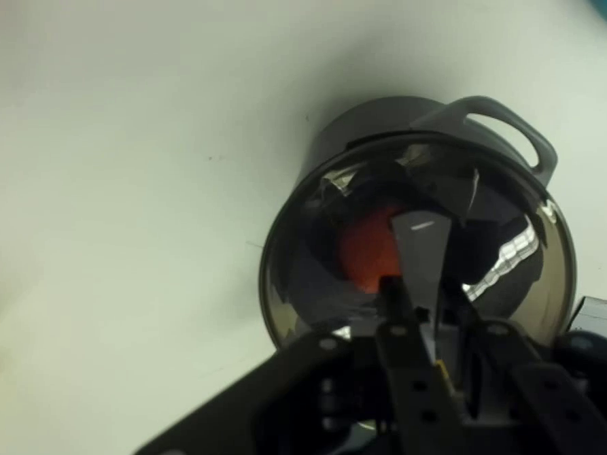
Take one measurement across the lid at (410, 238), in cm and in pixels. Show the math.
True span ~ 11.0 cm
Opposite edges: (267, 240), (569, 237)
Span in pixels = sqrt((569 - 267)**2 + (240 - 237)**2) = 302 px
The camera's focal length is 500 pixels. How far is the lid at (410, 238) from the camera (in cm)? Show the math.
Depth = focal length * true span / span in pixels = 500 * 11.0 / 302 = 18.2 cm
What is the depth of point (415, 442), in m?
0.081
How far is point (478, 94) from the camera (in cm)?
26.9
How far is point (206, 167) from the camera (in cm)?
29.2
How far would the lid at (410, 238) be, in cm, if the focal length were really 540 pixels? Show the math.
Depth = focal length * true span / span in pixels = 540 * 11.0 / 302 = 19.7 cm
